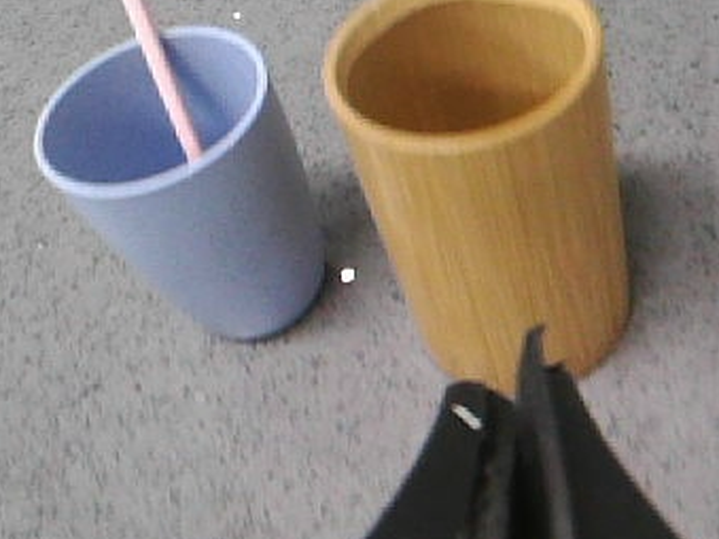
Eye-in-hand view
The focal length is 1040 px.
1. Compute the real length of the cup at [217, 230]. In cm, please. Answer in JSON.
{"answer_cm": 11.4}
2. Please check if the cup at [217, 230]'s width goes beyond 3 centimetres. Answer in JSON.
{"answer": true}
3. depth from camera for the cup at [217, 230]
In cm, please. Answer in JSON.
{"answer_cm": 34.0}
